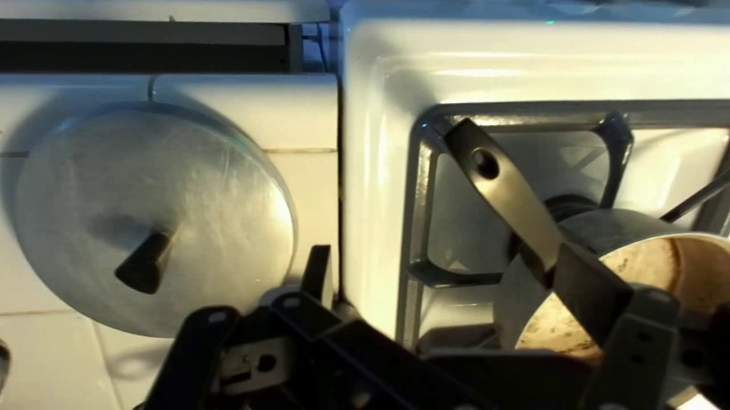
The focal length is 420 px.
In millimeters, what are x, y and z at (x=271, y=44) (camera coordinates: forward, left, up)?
(284, 66, 111)

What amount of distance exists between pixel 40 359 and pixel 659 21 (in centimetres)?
46.8

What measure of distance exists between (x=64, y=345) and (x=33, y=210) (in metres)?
0.121

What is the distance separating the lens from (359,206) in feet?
0.923

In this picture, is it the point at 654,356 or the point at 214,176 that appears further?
the point at 214,176

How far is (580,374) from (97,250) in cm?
25.3

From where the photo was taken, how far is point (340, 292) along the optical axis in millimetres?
312

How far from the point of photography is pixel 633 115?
10.51 inches

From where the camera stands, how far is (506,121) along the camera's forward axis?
0.845 feet

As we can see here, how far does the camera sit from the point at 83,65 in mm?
277

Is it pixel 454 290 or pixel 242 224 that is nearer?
pixel 242 224

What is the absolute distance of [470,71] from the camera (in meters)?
0.246

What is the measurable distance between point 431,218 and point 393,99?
0.319 ft

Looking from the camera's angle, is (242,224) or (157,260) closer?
(157,260)

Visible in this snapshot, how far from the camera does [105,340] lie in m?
0.300

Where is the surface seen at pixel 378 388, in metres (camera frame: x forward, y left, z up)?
(0.079, -0.002, -0.034)

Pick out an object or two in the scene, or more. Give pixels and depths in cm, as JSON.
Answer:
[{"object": "round silver lid", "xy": [228, 200], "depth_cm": 23.7}, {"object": "black burner grate", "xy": [419, 205], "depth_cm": 28.7}, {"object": "black knob", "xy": [143, 262], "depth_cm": 21.9}, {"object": "small saucepan", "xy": [644, 262], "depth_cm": 29.0}]

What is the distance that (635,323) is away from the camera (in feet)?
0.318
